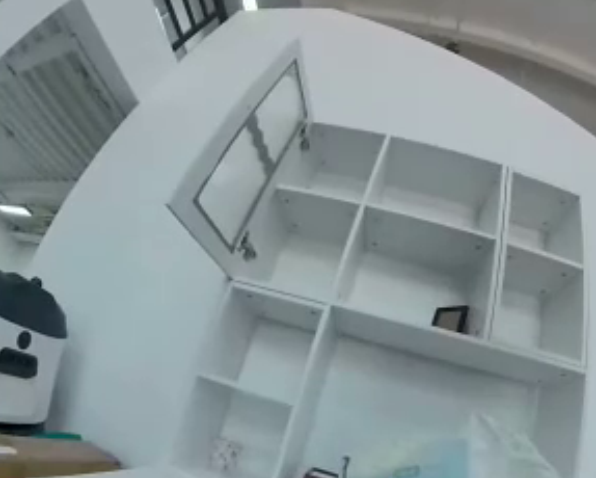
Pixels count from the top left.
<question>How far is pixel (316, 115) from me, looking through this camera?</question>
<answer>Roughly 156.7 cm.</answer>
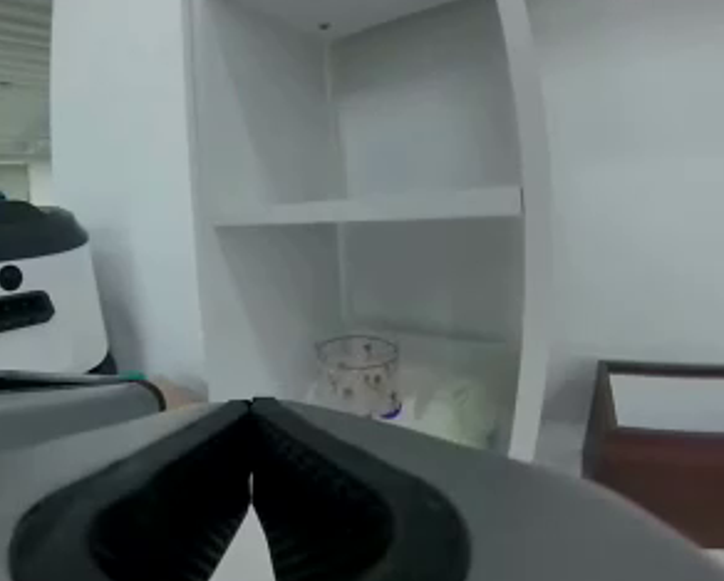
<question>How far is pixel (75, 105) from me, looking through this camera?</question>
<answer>Roughly 93.4 cm.</answer>
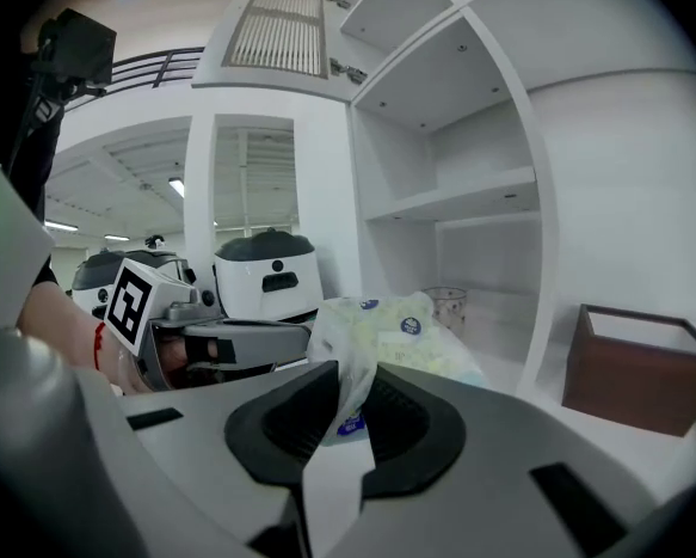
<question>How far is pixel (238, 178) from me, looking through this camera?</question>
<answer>Roughly 257.2 cm.</answer>
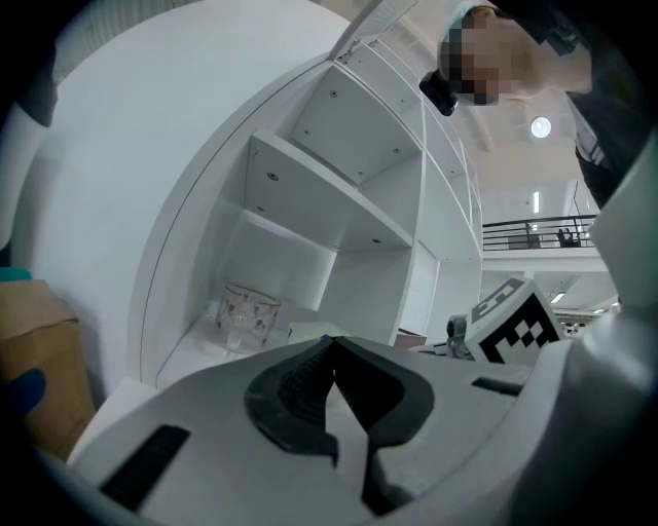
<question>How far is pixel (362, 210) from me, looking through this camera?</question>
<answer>Roughly 18.1 cm.</answer>
